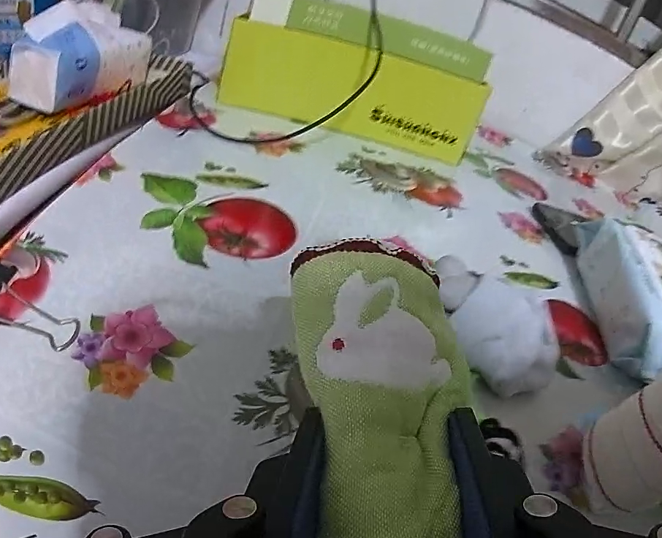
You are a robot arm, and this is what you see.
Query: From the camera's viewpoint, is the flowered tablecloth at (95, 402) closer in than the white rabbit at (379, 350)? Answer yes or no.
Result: no
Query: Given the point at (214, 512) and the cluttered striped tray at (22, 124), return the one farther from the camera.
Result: That would be the cluttered striped tray at (22, 124).
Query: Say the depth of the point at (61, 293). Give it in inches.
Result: 8 inches or so.
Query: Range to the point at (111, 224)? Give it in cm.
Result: About 26 centimeters.
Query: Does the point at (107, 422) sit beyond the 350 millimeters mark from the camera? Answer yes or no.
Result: no
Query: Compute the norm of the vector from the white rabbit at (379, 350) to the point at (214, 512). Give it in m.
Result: About 0.06 meters.
